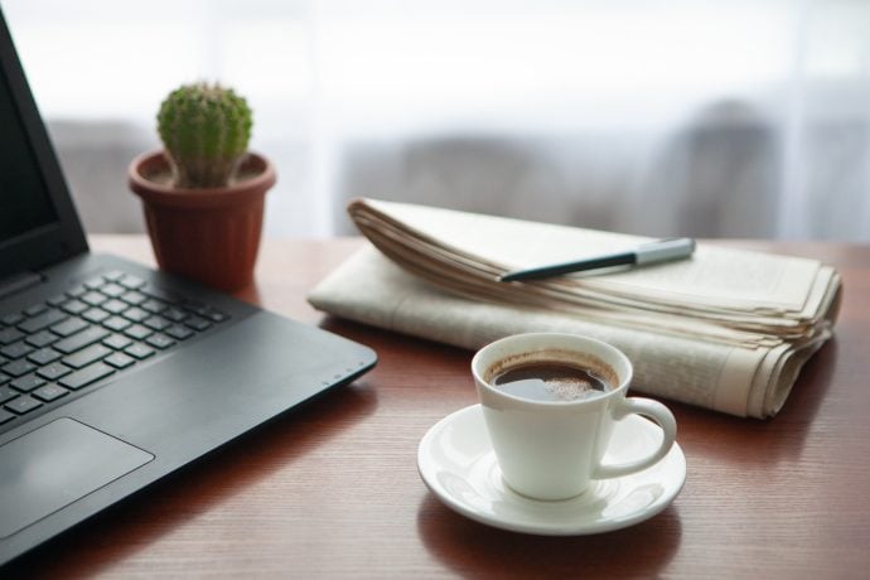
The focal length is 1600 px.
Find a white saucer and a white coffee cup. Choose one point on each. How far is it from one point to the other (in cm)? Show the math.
White saucer: at (576, 516), depth ≈ 85.2 cm
White coffee cup: at (560, 424), depth ≈ 84.0 cm
Difference across the image ≈ 5.1 cm
Depth difference = 85.2 - 84.0 = 1.2 cm
Total distance = √(difference across the image² + depth difference²) = √(5.1² + 1.2²) = 5.2 cm
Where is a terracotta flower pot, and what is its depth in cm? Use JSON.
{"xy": [204, 221], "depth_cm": 111.2}
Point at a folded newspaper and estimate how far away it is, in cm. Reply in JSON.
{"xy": [631, 309], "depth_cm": 102.3}
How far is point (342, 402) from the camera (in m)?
0.99
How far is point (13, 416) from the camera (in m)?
0.92
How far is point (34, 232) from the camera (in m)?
1.09
